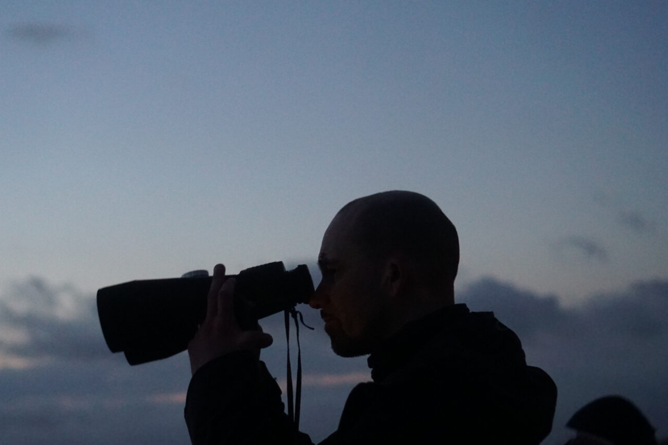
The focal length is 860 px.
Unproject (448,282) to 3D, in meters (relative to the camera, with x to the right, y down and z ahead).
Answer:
(0.22, 0.12, 1.70)

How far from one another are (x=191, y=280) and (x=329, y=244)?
29cm

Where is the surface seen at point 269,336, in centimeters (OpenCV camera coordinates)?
(-12, 22, 161)

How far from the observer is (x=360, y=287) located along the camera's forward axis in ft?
5.47

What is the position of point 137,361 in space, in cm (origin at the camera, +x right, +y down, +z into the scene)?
(-39, 27, 167)

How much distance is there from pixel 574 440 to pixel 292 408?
1843 mm

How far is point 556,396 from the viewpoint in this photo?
5.23ft

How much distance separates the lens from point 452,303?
169 centimetres

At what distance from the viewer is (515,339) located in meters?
1.63

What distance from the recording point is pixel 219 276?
164cm

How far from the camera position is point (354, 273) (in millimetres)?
1676

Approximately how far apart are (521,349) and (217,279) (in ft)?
1.92

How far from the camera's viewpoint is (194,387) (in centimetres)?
151

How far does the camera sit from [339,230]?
1721 millimetres

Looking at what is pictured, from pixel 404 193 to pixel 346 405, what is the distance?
45 centimetres

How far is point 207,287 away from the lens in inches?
65.2
